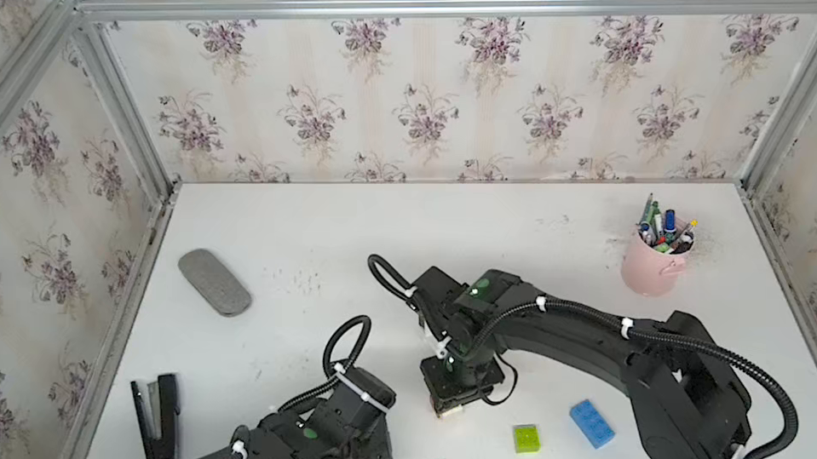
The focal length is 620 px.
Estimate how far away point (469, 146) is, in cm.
119.9
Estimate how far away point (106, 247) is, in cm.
108.1
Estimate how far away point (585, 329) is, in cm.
60.3
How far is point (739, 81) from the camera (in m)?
1.102
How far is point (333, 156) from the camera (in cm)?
120.5
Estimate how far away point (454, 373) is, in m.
0.790
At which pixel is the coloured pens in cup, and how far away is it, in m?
(658, 228), 1.027 m
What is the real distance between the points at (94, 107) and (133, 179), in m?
0.160
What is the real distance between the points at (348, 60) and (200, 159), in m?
0.368
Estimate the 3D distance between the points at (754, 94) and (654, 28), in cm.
24.8
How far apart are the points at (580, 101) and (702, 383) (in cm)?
69.9
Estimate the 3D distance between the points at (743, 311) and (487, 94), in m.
0.582
